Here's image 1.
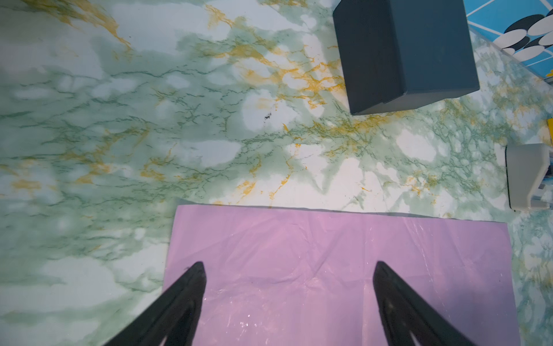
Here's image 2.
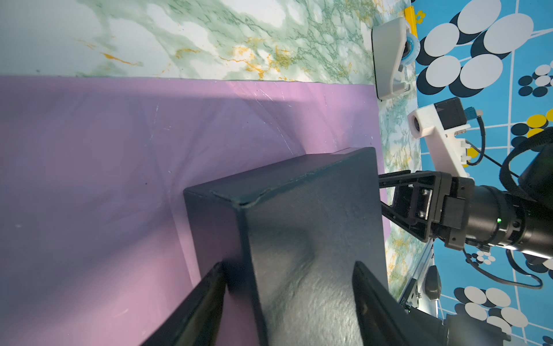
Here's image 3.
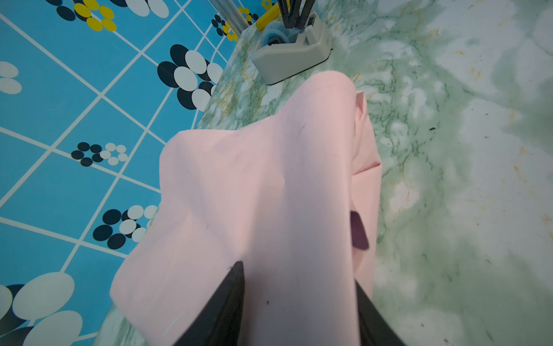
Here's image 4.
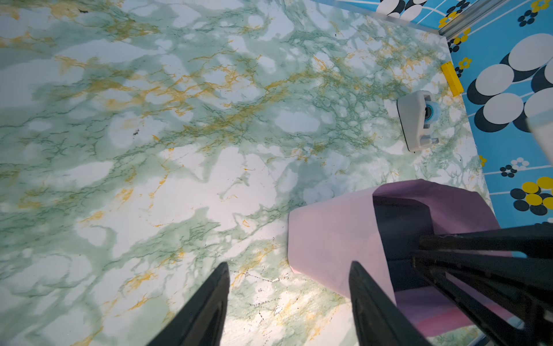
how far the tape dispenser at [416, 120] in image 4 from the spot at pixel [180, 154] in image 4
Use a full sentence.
The segment joining the tape dispenser at [416, 120] in image 4 and the spot at pixel [180, 154] in image 4 has a length of 44.7cm.
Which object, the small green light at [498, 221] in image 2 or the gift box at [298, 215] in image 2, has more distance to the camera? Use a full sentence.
Given the small green light at [498, 221] in image 2 and the gift box at [298, 215] in image 2, the farther one from the lens is the small green light.
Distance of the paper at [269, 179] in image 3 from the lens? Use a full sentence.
The camera is separated from the paper at [269, 179] in image 3 by 11.6cm.
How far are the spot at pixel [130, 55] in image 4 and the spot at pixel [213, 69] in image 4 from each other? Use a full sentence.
The distance separating the spot at pixel [130, 55] in image 4 and the spot at pixel [213, 69] in image 4 is roughly 10.5cm.
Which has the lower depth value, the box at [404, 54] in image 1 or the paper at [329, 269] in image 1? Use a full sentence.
Of the box at [404, 54] in image 1 and the paper at [329, 269] in image 1, nearest the camera position is the box.
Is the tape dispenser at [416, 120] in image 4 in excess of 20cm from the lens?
yes
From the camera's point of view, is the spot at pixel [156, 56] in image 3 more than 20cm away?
yes
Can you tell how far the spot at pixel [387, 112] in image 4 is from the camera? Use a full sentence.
The camera sees the spot at pixel [387, 112] in image 4 at a depth of 43.2cm.
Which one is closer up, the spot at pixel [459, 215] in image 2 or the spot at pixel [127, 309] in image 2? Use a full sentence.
Of the spot at pixel [459, 215] in image 2 and the spot at pixel [127, 309] in image 2, the camera is closer to the spot at pixel [127, 309] in image 2.
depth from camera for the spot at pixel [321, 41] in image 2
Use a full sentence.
Judging by eye, the spot at pixel [321, 41] in image 2 is 24.5cm from the camera.
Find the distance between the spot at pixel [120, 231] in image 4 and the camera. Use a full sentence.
In camera coordinates, the spot at pixel [120, 231] in image 4 has a depth of 22.4cm.
